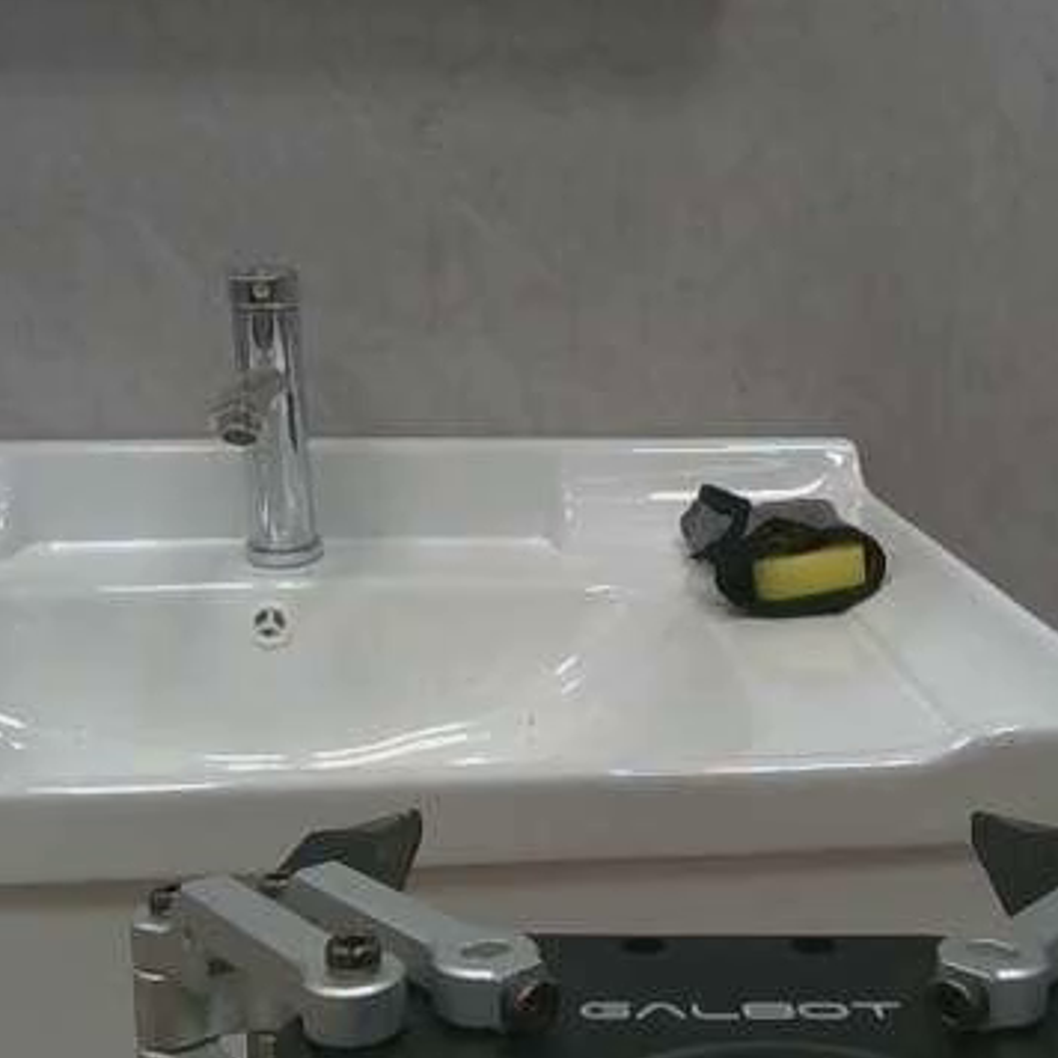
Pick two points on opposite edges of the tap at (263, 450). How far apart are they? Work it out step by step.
Physical span ≈ 19.4 cm
Edges: (247, 268), (275, 570)
Span in the image = √((275 - 247)² + (570 - 268)²) = 303 px
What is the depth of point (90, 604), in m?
0.713
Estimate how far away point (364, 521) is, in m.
0.815
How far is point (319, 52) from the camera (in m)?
0.756
